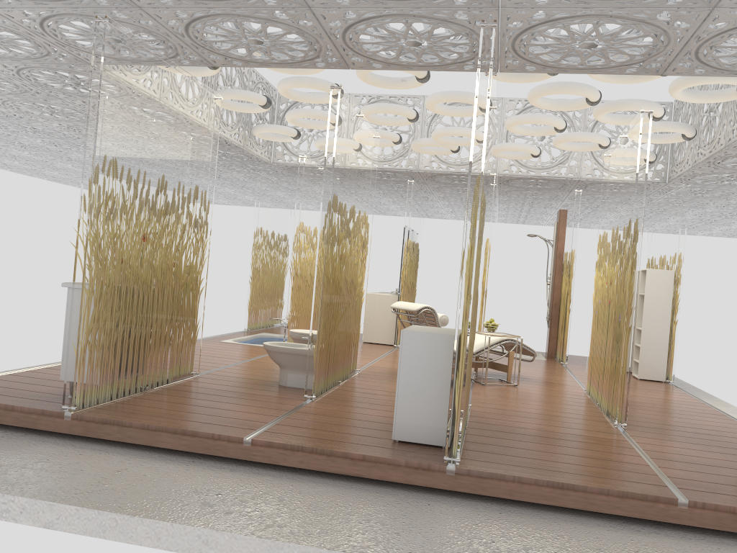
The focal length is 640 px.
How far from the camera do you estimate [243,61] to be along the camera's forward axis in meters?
5.44

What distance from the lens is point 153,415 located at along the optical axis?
14.1 ft

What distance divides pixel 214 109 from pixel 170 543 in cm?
397

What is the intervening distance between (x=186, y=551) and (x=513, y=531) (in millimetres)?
1597

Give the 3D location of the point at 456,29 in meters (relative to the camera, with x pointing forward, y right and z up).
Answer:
(4.38, 0.61, 1.69)

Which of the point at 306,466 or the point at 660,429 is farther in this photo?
the point at 660,429

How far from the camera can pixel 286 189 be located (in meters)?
11.6

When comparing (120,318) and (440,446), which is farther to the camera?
(120,318)

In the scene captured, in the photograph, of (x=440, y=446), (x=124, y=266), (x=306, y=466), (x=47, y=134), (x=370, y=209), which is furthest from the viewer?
(x=47, y=134)

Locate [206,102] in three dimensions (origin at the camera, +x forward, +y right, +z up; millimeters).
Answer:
(5631, -1426, 1534)

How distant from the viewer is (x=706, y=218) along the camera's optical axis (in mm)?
12794

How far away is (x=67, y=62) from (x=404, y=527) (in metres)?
5.15

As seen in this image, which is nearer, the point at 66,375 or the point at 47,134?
the point at 66,375

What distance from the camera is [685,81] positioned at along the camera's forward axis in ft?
18.7

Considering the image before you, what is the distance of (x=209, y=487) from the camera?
3.49m

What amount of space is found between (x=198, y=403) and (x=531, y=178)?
688cm

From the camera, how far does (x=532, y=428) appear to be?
16.1 ft

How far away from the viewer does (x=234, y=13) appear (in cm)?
442

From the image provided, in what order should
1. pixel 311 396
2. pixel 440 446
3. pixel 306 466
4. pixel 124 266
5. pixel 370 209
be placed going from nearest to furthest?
pixel 306 466 → pixel 440 446 → pixel 124 266 → pixel 311 396 → pixel 370 209

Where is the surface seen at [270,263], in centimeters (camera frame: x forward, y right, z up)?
(1117, -171, 22)

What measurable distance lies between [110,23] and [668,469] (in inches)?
182

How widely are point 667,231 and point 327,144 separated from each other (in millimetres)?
5865

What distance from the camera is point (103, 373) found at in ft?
14.6
